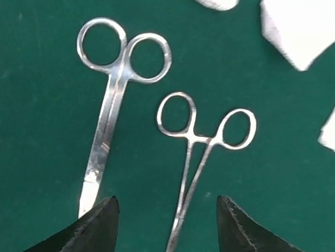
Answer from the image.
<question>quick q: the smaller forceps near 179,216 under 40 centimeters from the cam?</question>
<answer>Yes</answer>
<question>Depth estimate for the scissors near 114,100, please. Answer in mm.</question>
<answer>200 millimeters</answer>
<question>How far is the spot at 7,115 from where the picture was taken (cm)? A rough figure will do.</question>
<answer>19 centimeters</answer>
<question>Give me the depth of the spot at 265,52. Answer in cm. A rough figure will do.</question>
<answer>21 centimeters</answer>
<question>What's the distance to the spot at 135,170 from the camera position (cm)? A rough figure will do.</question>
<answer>21 centimeters</answer>
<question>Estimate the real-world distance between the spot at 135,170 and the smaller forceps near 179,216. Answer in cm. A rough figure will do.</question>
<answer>5 centimeters</answer>
